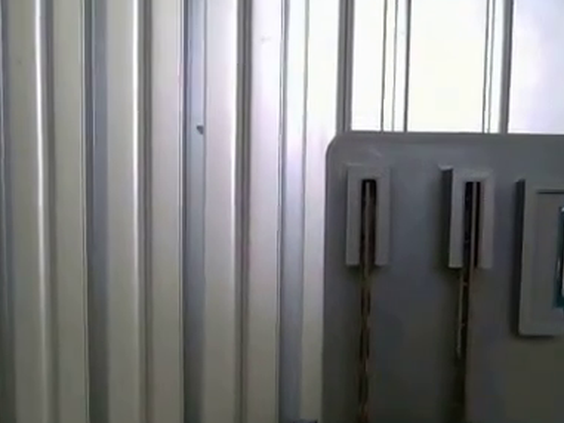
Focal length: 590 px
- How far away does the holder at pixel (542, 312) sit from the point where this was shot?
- 0.205 meters from the camera.
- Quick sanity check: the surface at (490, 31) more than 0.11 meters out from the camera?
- Yes
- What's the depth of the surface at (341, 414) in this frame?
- Close to 0.224 meters.
